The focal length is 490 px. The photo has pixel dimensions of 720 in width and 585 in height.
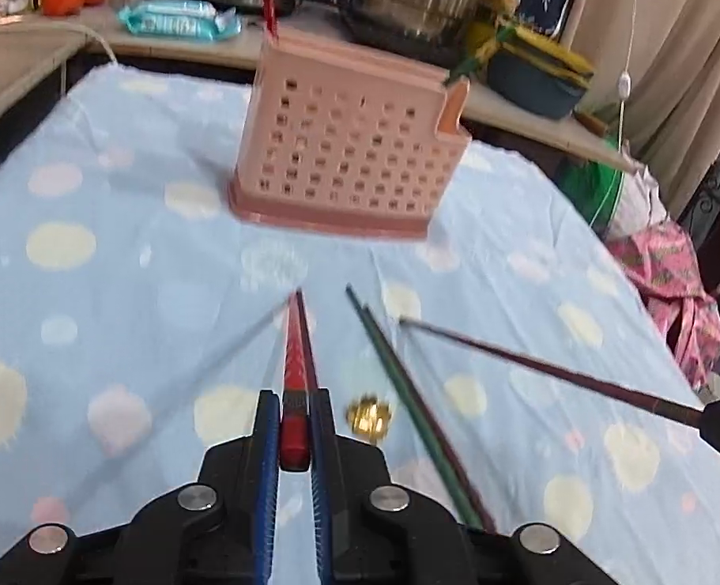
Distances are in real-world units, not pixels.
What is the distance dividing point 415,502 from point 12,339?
0.263m

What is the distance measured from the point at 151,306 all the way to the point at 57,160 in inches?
7.63

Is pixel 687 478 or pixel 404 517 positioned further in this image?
pixel 687 478

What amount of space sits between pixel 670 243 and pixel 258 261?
1.077 metres

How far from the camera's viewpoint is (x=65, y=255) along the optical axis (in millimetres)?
288

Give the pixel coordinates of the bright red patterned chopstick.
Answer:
[293,397]

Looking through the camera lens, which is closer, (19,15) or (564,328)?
(564,328)

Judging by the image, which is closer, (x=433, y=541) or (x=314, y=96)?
(x=433, y=541)

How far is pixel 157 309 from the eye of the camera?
0.943 feet

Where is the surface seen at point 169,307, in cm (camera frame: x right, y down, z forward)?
(-12.0, 1.0, 29.2)

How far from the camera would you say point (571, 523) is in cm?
27.0

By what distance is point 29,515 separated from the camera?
17.1cm

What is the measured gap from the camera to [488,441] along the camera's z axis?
0.986ft

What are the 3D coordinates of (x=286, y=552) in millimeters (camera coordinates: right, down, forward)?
(-32, 126, 209)

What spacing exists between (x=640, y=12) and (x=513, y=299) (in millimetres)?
1209

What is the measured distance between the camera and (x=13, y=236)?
0.282 metres

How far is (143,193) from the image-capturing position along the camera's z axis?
360 millimetres

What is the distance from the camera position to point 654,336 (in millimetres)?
474
